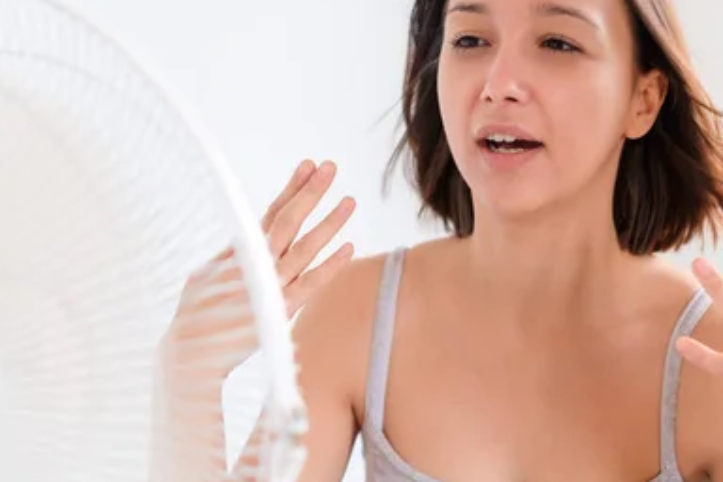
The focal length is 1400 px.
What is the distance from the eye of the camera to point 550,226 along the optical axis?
3.90 feet

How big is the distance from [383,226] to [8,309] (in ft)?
4.91

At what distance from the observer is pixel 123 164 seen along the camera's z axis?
0.55m

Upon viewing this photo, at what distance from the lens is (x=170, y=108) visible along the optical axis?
0.53 meters

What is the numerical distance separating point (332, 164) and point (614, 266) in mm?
363

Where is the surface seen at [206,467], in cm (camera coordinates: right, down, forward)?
(-6, 9, 55)

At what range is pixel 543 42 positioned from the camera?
1.10m

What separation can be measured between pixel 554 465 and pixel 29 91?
0.69 m

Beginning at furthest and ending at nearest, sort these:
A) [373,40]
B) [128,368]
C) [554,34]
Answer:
[373,40] → [554,34] → [128,368]

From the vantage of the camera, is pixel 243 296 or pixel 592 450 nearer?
pixel 243 296

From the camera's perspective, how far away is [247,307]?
53cm

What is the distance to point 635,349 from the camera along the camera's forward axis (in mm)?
1169

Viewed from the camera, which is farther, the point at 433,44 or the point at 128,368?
the point at 433,44

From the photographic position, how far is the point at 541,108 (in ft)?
3.57

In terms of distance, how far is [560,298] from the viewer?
1.21m

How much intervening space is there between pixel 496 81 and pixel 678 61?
17cm

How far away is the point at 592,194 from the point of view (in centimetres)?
119

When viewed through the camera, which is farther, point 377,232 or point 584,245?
point 377,232

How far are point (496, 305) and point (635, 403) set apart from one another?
15cm

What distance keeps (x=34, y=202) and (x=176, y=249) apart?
72mm

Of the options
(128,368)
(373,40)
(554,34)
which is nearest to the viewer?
(128,368)

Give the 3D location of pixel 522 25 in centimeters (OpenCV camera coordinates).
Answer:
(13, -17, 110)

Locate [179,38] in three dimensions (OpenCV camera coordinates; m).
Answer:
(-0.22, -0.24, 1.68)
